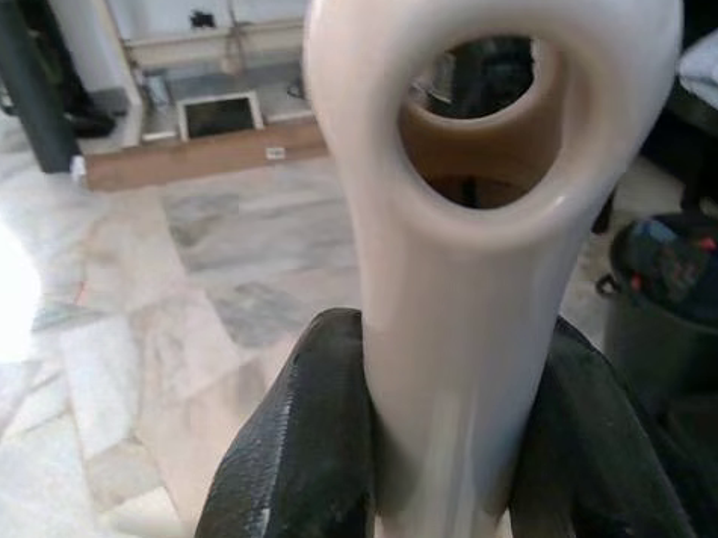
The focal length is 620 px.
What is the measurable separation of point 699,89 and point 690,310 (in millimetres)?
359

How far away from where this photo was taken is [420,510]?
7.9cm

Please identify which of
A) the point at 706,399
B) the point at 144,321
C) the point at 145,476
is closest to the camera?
the point at 706,399

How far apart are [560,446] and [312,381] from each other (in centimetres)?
2.9

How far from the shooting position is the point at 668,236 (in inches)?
36.35

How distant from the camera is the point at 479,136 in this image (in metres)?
0.07

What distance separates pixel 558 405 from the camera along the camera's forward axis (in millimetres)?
70

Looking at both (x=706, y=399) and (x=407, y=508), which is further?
(x=706, y=399)

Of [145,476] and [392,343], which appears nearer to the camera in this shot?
[392,343]

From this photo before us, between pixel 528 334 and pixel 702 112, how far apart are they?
1.09 metres

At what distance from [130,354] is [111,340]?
6.6 cm

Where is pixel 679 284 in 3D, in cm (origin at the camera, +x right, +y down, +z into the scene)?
(45.7, 2.2, 85.2)

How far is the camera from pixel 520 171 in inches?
2.61

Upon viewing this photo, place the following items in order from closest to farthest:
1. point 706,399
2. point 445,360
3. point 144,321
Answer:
point 445,360
point 706,399
point 144,321

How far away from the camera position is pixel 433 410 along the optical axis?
6.7 centimetres

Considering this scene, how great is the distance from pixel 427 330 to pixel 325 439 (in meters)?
0.02

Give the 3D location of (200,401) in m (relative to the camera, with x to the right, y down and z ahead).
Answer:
(-0.277, 0.232, 1.083)

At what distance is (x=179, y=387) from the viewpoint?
1.11 meters

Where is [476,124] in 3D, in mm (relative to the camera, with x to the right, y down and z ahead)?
(13, -16, 68)

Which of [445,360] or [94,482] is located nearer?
[445,360]

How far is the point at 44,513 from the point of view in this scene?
36.70 inches

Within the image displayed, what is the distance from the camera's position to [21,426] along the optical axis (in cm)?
107.0

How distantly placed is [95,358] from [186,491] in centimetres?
38.1
